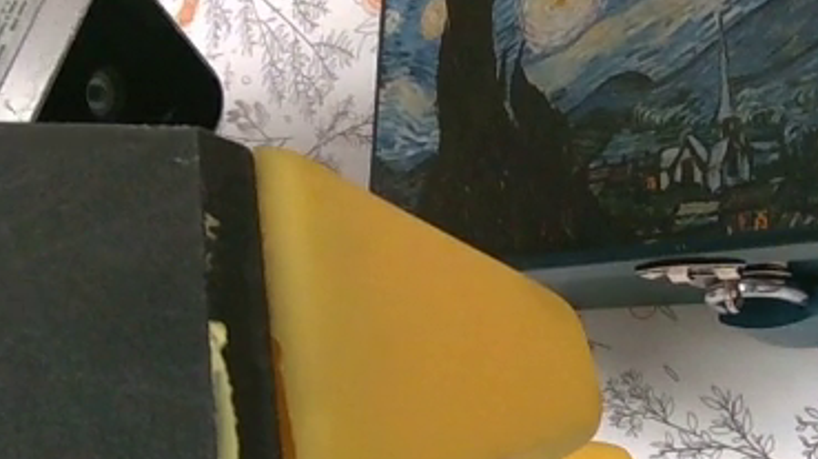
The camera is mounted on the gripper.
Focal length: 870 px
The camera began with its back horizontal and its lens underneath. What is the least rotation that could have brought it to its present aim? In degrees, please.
48 degrees
